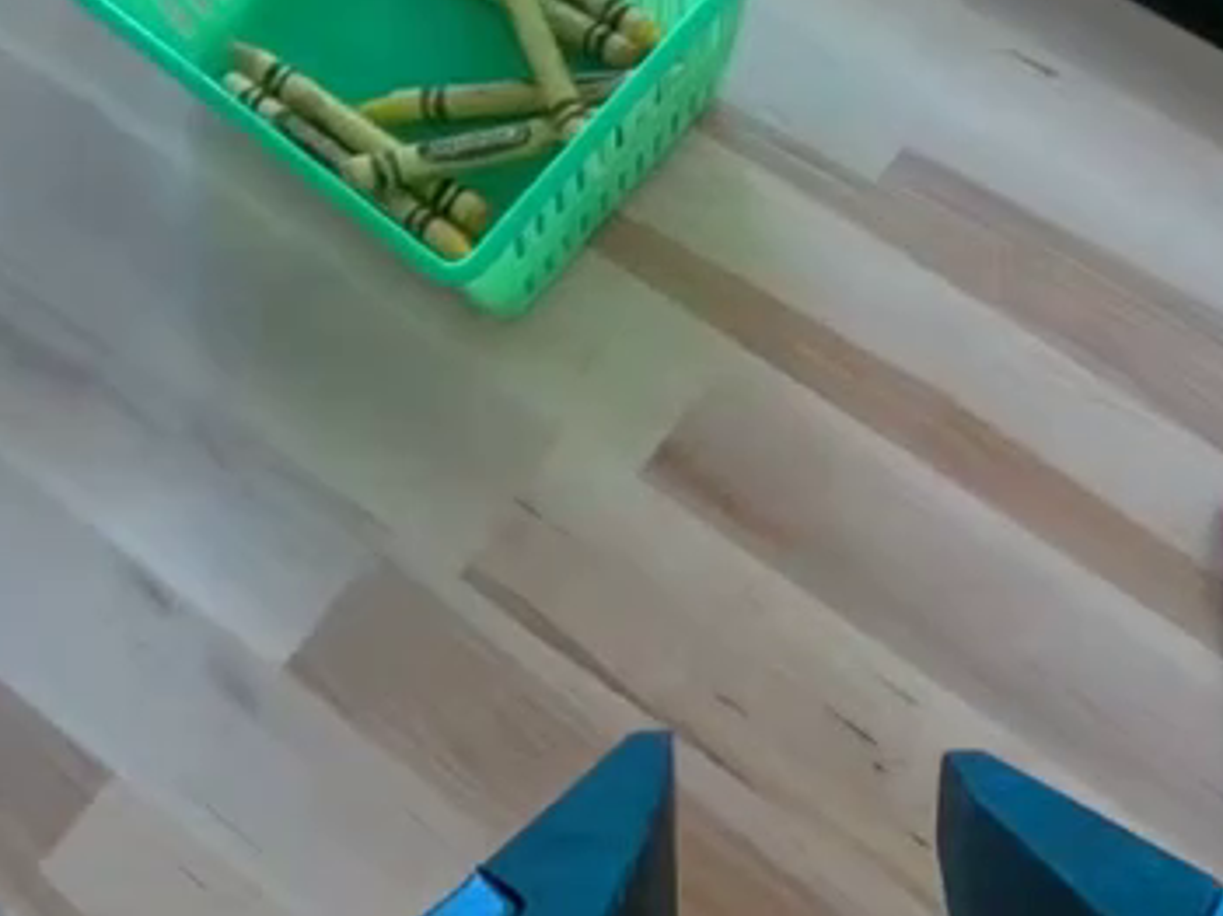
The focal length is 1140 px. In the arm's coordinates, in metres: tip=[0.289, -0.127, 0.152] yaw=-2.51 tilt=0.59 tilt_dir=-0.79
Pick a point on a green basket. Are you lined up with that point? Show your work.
Green basket: pixel (379, 29)
Going straight down, the gripper lands at: (841, 826)
Gap right in the picture ≈ -0.124 m
Gap up in the picture ≈ 0.215 m
Picture right, in the arm's axes = (cos(yaw), sin(yaw)) = (cos(-2.51), sin(-2.51)) = (-0.807, -0.590)
Picture up, in the arm's axes = (-sin(yaw), cos(yaw)) = (0.590, -0.807)
Move = gap right × picture right + gap up × picture up = -0.124 × (-0.807, -0.590) + 0.215 × (0.590, -0.807) = (0.227, -0.100) m
Target = tip + move = (0.289, -0.127) + (0.227, -0.100) = (0.516, -0.227) m
Length of the move = √(0.227² + (-0.100)²) = 0.248 m
Lined up (within 0.02 m)? 0.248 ≥ 0.02, so no
